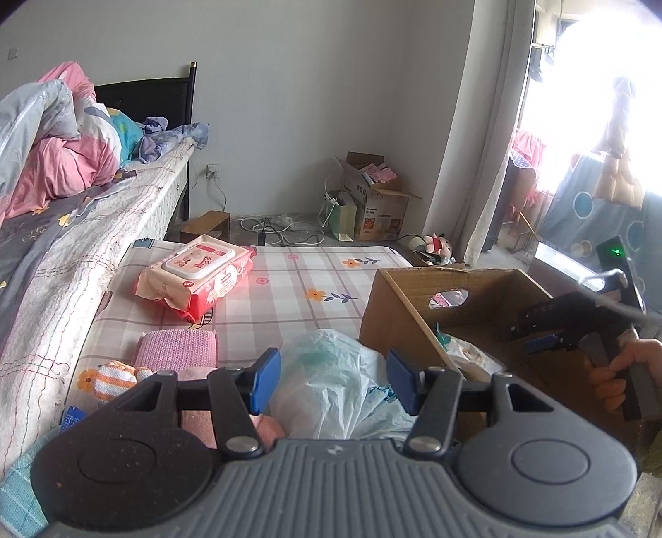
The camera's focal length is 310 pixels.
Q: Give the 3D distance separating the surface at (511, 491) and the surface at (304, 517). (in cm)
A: 4 centimeters
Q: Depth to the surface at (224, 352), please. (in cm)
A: 37 centimeters
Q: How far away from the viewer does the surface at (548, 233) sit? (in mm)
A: 2070 millimeters
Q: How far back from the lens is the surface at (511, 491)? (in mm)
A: 41 millimeters
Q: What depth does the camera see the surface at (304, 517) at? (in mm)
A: 41 millimeters
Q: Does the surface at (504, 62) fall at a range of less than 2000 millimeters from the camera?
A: Yes
